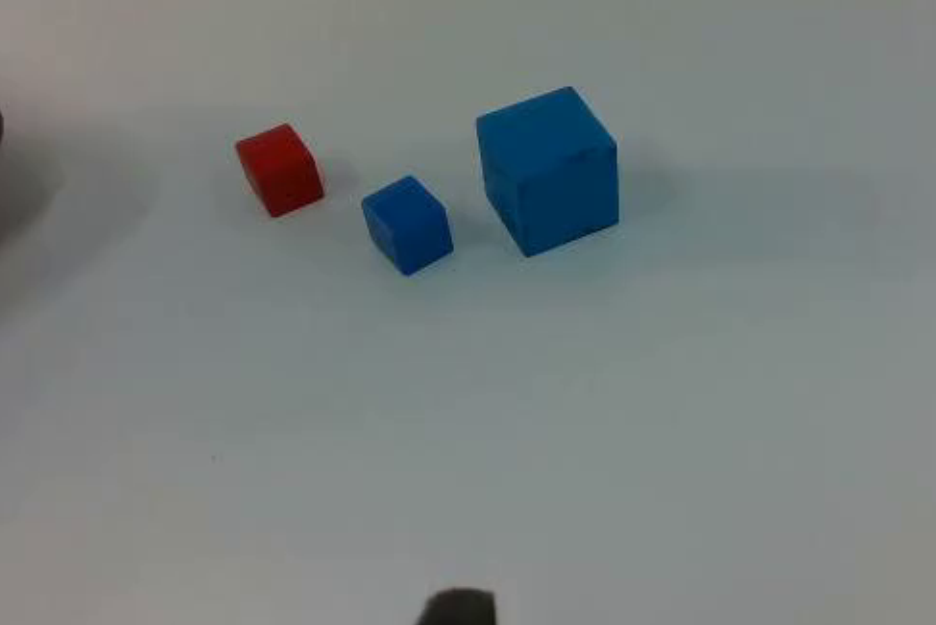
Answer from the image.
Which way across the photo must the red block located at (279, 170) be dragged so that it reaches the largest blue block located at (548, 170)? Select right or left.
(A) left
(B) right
B
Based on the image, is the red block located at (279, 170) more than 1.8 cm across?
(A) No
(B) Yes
B
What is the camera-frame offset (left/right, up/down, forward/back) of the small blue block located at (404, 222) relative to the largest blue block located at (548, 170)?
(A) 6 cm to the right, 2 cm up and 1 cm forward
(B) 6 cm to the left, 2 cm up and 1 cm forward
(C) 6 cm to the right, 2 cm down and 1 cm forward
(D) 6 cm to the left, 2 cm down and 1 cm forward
D
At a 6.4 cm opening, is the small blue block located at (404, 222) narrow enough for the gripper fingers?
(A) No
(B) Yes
B
